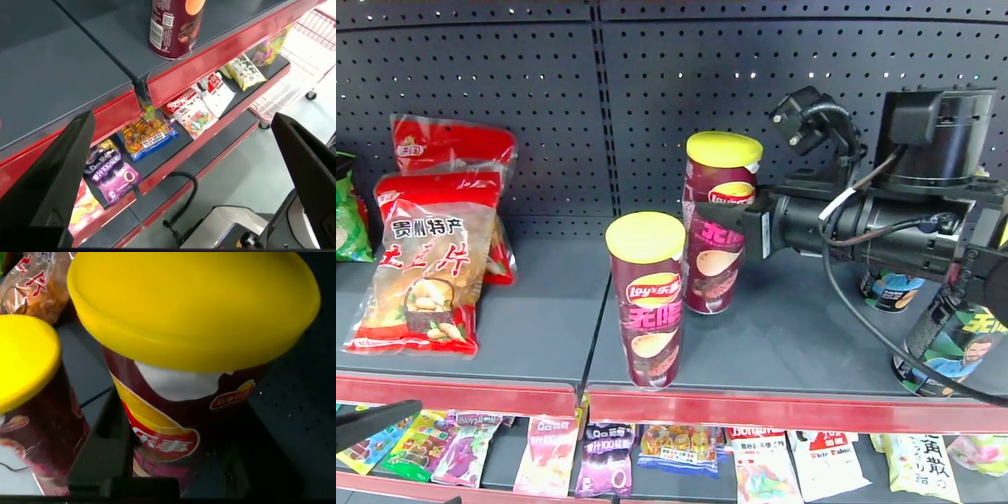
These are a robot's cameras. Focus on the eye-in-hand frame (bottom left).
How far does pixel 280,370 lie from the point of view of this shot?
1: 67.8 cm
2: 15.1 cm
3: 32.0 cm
3
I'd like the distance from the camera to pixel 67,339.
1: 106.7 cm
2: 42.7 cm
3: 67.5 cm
2
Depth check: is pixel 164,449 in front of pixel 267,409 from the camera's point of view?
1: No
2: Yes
2
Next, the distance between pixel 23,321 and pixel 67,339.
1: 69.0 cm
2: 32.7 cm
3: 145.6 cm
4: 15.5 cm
2
